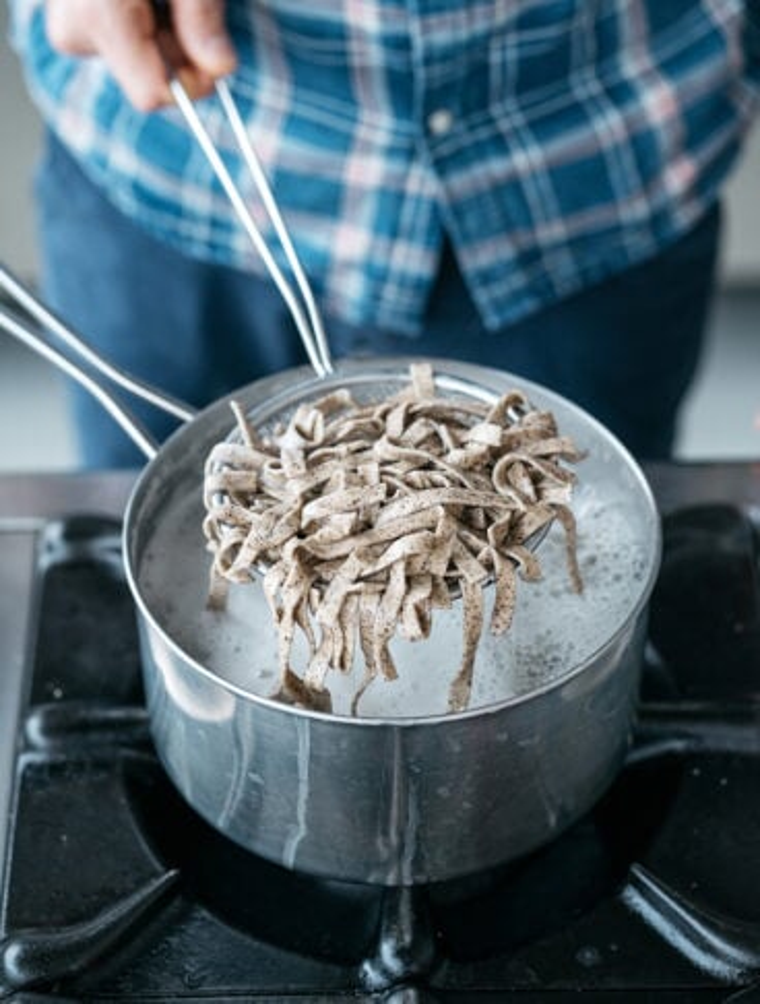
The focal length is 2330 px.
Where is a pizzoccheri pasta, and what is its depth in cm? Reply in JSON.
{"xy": [387, 525], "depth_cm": 89.0}
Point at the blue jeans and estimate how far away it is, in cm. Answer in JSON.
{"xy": [255, 329], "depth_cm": 133.3}
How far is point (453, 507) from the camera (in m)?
0.902
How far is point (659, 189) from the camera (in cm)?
127.0
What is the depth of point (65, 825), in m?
0.963
